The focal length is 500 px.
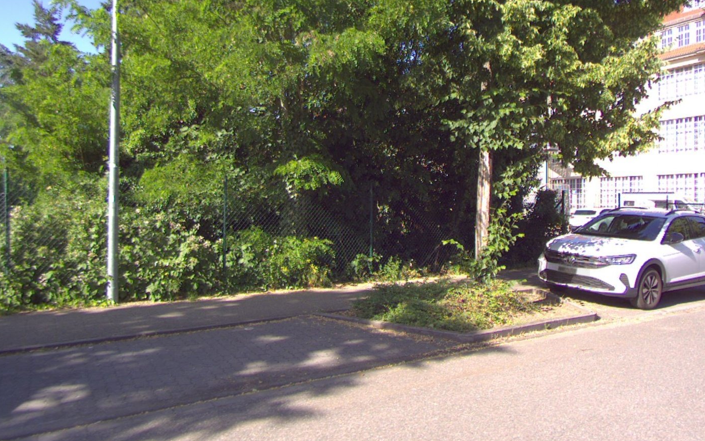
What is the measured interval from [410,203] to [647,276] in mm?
7068

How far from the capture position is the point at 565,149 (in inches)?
302

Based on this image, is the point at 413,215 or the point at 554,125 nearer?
the point at 554,125

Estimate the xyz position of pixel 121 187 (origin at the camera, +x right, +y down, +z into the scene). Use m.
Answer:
(-4.84, -0.66, 10.14)

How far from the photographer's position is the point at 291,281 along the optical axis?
857 cm

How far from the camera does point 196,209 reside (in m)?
9.25

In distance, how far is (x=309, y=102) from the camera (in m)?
9.00

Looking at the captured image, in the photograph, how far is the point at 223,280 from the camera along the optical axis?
836cm

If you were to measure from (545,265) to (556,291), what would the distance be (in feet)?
1.78

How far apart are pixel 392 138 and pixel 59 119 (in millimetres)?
7666

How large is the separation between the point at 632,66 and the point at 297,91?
199 inches

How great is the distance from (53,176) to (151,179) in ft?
5.98

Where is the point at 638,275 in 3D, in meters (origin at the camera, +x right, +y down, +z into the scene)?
(4.41, 0.80, 7.96)

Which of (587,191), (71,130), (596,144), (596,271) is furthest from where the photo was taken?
(587,191)

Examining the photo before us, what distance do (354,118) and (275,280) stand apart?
3.22 meters

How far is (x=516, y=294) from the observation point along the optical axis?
7.73 meters

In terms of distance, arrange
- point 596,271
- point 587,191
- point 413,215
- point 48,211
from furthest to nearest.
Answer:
point 587,191 > point 413,215 > point 48,211 > point 596,271

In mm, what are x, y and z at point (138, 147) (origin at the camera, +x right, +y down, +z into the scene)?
(-4808, -1563, 10830)

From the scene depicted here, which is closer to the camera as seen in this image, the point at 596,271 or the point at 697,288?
the point at 596,271

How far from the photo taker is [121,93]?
23.5 feet

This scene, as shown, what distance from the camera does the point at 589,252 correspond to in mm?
8121

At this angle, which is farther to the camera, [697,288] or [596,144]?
[697,288]

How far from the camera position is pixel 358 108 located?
967 cm
